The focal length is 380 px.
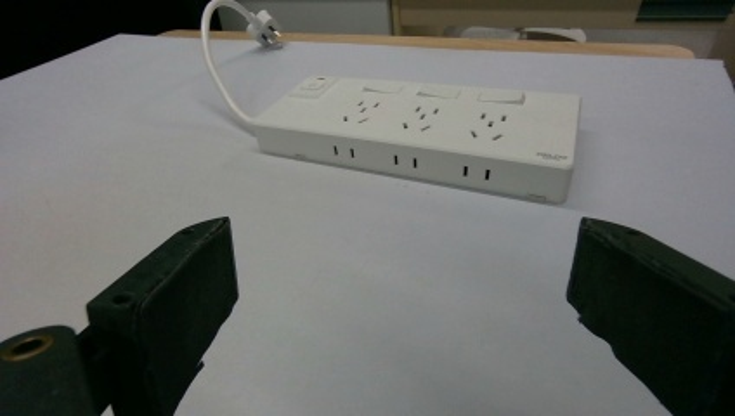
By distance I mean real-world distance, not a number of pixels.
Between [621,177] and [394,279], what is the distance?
0.149 m

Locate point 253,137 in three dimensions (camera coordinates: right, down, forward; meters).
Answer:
(-0.092, -0.057, 0.307)

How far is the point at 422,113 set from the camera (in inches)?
9.95

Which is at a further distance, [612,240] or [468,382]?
[468,382]

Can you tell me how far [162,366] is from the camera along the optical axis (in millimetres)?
64

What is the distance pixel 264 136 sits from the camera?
0.276 meters

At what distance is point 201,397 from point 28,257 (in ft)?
0.541

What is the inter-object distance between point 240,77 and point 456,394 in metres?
0.391

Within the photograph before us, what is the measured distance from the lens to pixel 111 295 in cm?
6.2

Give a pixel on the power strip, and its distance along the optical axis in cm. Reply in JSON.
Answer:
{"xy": [425, 134], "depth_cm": 23.3}

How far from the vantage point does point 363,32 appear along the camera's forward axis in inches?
60.23

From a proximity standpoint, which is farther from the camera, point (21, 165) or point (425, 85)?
point (21, 165)

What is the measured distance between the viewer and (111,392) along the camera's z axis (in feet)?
0.200

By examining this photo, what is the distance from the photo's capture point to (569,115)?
229 mm

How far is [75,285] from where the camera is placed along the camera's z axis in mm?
203

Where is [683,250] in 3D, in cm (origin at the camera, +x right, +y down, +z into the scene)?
(14.8, 2.0, 17.5)

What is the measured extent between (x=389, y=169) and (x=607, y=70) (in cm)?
22.9

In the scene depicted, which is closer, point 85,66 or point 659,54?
point 659,54
